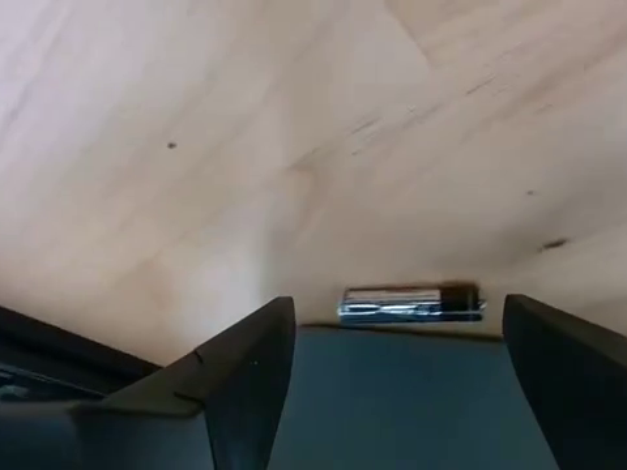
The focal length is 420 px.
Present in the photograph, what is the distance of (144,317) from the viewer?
0.570 feet

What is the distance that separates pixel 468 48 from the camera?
6.9 centimetres

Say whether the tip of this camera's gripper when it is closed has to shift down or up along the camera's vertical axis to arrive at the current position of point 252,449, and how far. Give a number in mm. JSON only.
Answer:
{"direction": "down", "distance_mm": 19}

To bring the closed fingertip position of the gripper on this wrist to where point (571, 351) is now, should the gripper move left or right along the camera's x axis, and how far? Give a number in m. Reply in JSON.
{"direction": "right", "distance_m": 0.026}

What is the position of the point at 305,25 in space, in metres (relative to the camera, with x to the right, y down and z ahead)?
(-0.001, -0.035, 0.071)

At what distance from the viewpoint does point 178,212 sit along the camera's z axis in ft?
0.381

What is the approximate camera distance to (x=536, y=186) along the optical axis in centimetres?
8.9

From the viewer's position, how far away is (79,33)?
7.9 cm

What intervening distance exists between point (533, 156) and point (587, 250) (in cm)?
3.8

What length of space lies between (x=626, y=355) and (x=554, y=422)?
0.75 inches

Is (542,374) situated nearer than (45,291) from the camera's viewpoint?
Yes

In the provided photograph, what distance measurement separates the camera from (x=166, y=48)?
3.10 inches

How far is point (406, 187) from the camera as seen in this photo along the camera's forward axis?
0.096 meters

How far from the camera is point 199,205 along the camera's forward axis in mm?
113

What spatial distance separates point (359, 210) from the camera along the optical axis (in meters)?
0.105

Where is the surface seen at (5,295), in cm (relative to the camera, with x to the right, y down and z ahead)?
(-11.8, 2.3, 17.4)

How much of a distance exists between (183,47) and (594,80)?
7.2cm

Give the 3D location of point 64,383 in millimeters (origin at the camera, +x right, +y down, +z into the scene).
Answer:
(-106, 64, 192)

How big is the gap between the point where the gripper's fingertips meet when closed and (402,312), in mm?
23

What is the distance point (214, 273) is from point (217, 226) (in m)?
0.025

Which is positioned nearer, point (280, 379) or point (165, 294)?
point (280, 379)

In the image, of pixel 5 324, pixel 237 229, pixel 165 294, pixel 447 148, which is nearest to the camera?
pixel 447 148

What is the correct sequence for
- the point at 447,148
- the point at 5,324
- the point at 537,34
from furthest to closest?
1. the point at 5,324
2. the point at 447,148
3. the point at 537,34

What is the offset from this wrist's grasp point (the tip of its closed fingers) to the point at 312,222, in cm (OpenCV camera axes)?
(-2.2, -2.2, 0.3)

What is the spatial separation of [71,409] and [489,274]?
0.107 metres
